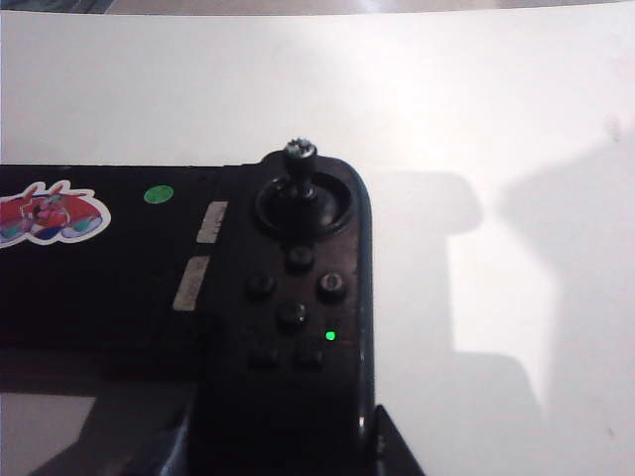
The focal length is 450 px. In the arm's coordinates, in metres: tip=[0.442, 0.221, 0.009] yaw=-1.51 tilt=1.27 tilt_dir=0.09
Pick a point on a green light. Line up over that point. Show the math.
Green light: pixel (330, 336)
Where the gripper would land: (281, 412)
Gap right in the image ≈ 0.011 m
Gap up in the image ≈ 0.014 m
Image right, in the arm's axes = (cos(yaw), sin(yaw)) = (cos(-1.51), sin(-1.51)) = (0.061, -0.998)
Image up, in the arm's axes = (-sin(yaw), cos(yaw)) = (0.998, 0.061)
Move = gap right * image right + gap up * image up = 0.011 * (0.061, -0.998) + 0.014 * (0.998, 0.061) = (0.015, -0.010) m
Target = tip + move = (0.442, 0.221) + (0.015, -0.010) = (0.457, 0.211) m
Distance to move = sqrt(0.015^2 + (-0.010)^2) = 0.018 m
Lined up already (within 0.02 m)? 0.018 < 0.02, so yes
